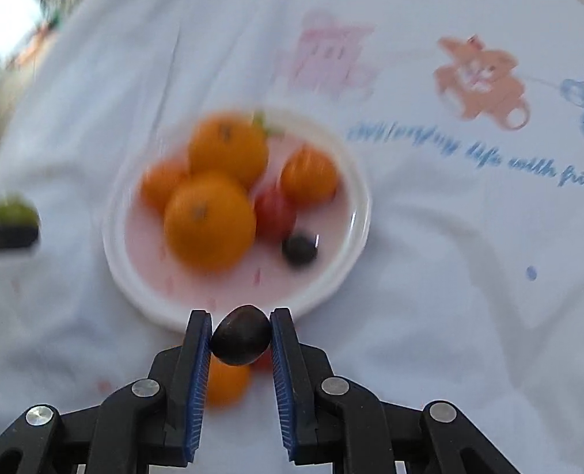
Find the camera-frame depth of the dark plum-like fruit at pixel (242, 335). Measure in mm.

116

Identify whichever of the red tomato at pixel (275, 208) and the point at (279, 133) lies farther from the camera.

point at (279, 133)

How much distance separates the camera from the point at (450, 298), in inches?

8.5

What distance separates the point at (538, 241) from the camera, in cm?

22.2

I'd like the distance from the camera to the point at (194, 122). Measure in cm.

29.9

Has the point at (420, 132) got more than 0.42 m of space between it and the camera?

no

